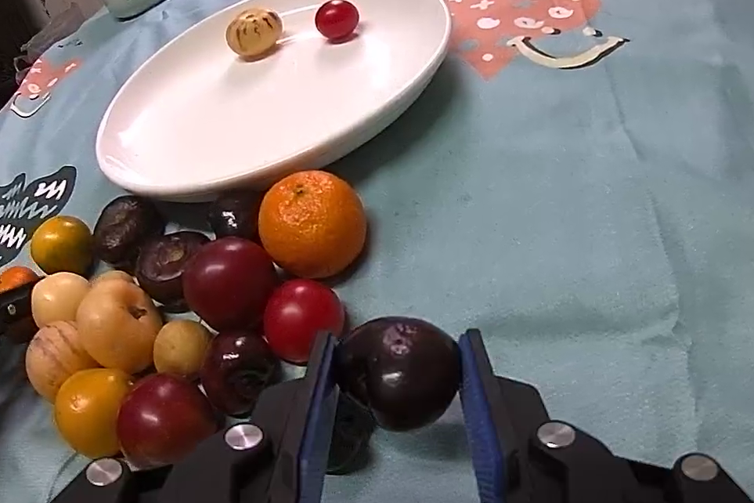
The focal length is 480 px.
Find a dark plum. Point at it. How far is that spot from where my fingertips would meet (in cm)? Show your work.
Where the fingertips would meet: at (405, 356), depth ≈ 12.9 cm
Dark plum: at (400, 371), depth ≈ 10.8 cm
Forward = object depth - fingertip depth = 10.8 - 12.9 = -2.1 cm
Right of the fingertips ≈ -0.1 cm
Down from the fingertips ≈ -0.2 cm
Straight-line distance = sqrt(forward^2 + right^2 + down^2) = sqrt((-2.1)^2 + (-0.1)^2 + (-0.2)^2) = 2.1 cm
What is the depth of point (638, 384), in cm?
14.4
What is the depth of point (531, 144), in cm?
23.9
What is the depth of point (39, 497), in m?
0.144
